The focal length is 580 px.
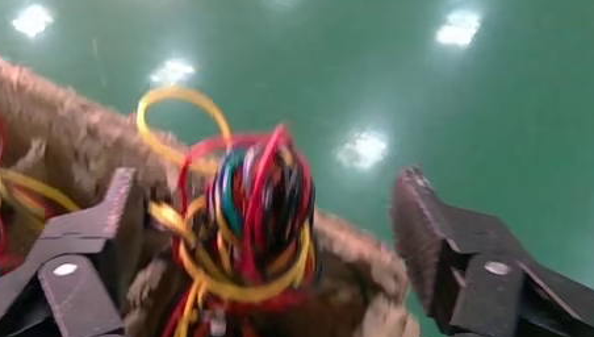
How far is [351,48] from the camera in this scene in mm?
1706

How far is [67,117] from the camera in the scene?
0.787 ft

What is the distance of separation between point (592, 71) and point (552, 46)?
0.432ft

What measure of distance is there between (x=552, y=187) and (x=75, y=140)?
128.6 centimetres

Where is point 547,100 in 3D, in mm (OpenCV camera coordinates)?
(629, -172, 1542)

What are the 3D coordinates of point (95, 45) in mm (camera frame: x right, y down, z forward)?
(-644, -392, 1764)

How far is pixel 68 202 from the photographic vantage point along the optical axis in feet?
0.763

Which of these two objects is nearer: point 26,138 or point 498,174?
point 26,138

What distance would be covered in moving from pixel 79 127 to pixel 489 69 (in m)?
1.543

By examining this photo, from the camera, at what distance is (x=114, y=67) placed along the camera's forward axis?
1.688m

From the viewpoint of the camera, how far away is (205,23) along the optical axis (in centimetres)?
183.3

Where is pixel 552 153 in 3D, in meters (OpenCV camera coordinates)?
(0.590, -0.035, 1.417)

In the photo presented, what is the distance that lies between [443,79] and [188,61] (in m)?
0.728

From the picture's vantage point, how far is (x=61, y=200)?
0.230 meters

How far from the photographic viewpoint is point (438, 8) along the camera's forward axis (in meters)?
1.834

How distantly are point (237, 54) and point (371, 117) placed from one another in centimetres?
47.7

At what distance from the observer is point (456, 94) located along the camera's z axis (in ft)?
5.114

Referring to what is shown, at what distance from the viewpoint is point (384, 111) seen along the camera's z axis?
4.991 ft

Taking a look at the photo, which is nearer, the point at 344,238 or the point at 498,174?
the point at 344,238

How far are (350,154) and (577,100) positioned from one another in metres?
0.605
